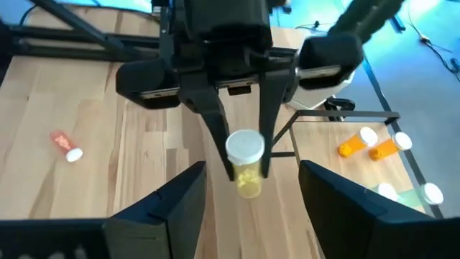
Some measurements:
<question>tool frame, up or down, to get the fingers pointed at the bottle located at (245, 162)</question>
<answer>down</answer>
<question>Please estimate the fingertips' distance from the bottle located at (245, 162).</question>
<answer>approximately 5.0 cm</answer>
